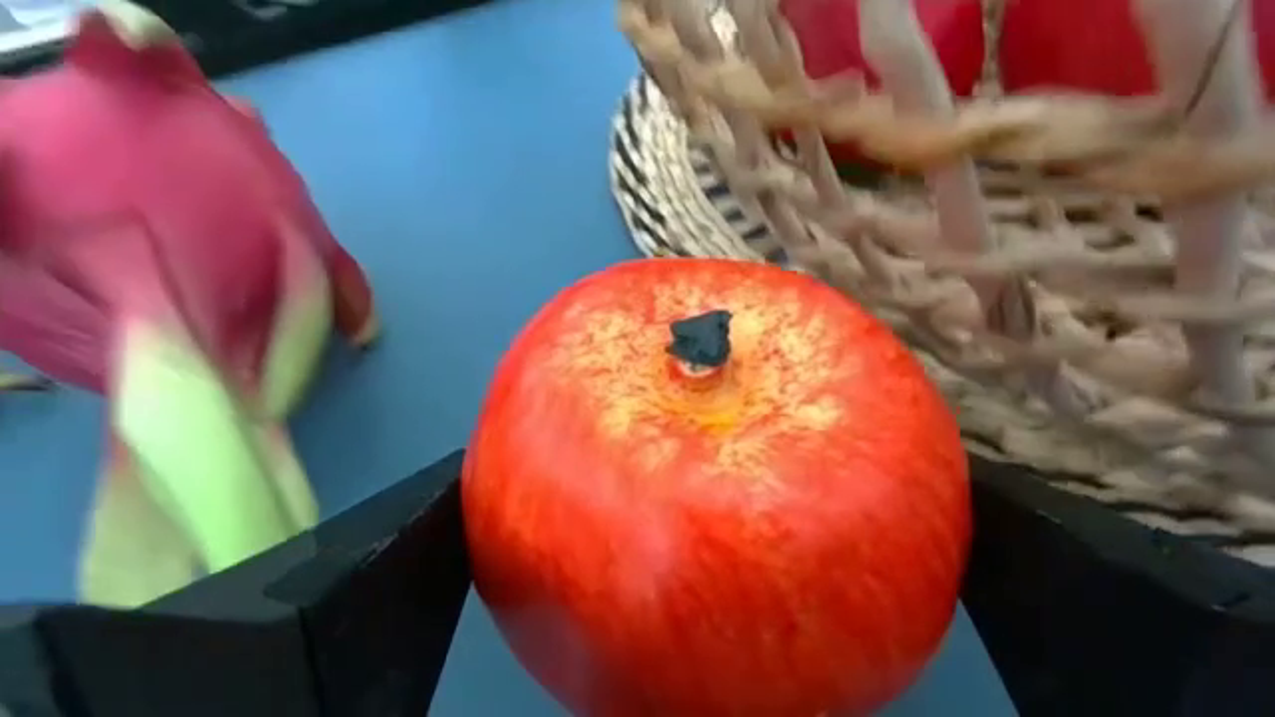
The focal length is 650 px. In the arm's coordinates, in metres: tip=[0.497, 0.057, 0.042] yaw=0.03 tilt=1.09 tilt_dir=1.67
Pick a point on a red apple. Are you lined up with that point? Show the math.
Red apple: at (720, 478)
Where the gripper would land, going straight down: (702, 470)
Gap right in the image ≈ 0.002 m
Gap up in the image ≈ -0.019 m
Image right, in the arm's axes = (cos(yaw), sin(yaw)) = (cos(0.03), sin(0.03)) = (1.000, 0.030)
Image up, in the arm's axes = (-sin(yaw), cos(yaw)) = (-0.030, 1.000)
Move = gap right * image right + gap up * image up = 0.002 * (1.000, 0.030) + (-0.019) * (-0.030, 1.000) = (0.003, -0.019) m
Target = tip + move = (0.497, 0.057) + (0.003, -0.019) = (0.500, 0.038) m
Length of the move = sqrt(0.003^2 + (-0.019)^2) = 0.019 m
Lined up (within 0.02 m)? 0.019 < 0.02, so yes
